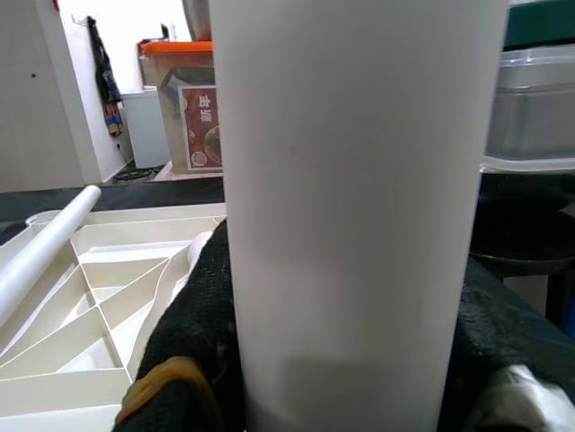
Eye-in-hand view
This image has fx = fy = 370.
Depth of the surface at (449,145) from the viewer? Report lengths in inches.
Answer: Close to 2.2 inches.
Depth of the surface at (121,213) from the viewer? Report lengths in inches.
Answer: Close to 21.3 inches.
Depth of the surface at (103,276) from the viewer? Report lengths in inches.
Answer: Close to 15.8 inches.
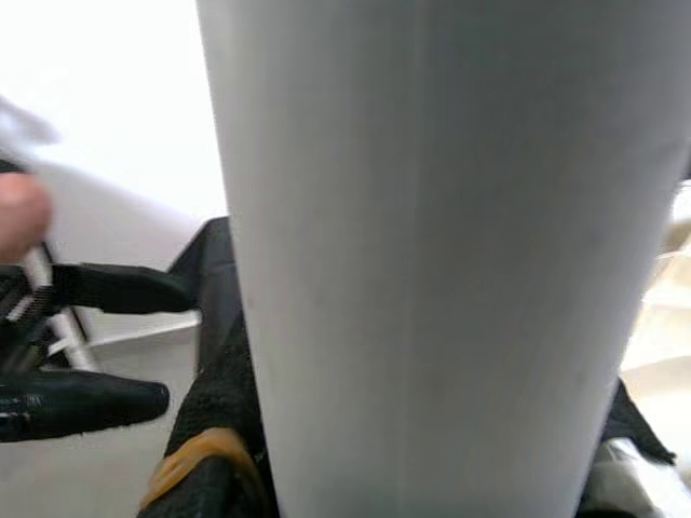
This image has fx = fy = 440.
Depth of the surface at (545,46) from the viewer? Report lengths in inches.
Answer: Close to 1.5 inches.
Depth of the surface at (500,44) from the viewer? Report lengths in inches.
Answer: Close to 1.5 inches.
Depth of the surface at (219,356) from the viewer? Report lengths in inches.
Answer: Close to 3.0 inches.
